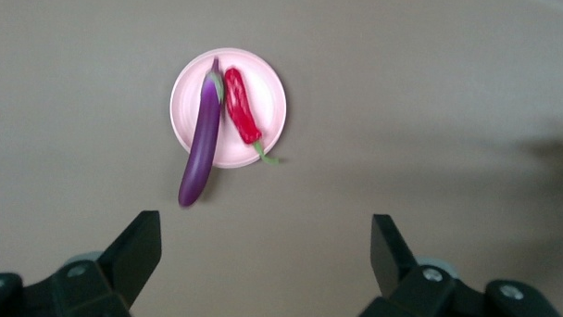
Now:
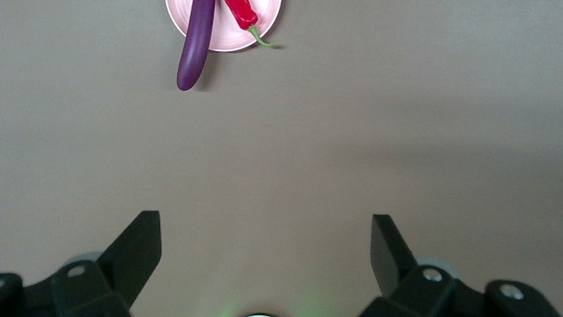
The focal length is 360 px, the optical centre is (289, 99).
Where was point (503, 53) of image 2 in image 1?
[506, 167]
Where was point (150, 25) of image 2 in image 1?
[154, 138]
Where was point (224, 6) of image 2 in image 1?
[229, 121]
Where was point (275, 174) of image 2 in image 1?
[278, 294]
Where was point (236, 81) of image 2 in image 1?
[239, 195]
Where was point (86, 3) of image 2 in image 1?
[91, 115]
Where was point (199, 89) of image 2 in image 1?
[201, 205]
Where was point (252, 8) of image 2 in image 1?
[256, 124]
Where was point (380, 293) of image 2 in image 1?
on the gripper
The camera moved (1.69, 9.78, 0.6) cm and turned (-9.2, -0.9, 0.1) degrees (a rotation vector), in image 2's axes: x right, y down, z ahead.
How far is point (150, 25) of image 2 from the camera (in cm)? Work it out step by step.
In image 1: (154, 138)
Lens distortion: small
Without the rotation = (154, 138) rotated by (9.2, 0.9, -0.1) degrees = (161, 80)
Disparity in y = 80 − 25 = 55 px
Pixels from centre = 80 − 99 = -19 px
Depth = (focal length × move down − pixels from centre × move ahead) ÷ disparity = (360 × 9.78 − (-19) × 0.6) ÷ 55 = (3520.8 − (-11.4)) ÷ 55 = 3532.2 ÷ 55 = 64.2 cm
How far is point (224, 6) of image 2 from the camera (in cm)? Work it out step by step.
In image 1: (229, 121)
Lens distortion: small
Without the rotation = (229, 121) rotated by (9.2, 0.9, -0.1) degrees = (235, 63)
Disparity in y = 63 − 6 = 57 px
Pixels from centre = 63 − 99 = -36 px
Depth = (focal length × move down − pixels from centre × move ahead) ÷ disparity = (360 × 9.78 − (-36) × 0.6) ÷ 57 = (3520.8 − (-21.6)) ÷ 57 = 3542.4 ÷ 57 = 62.1 cm
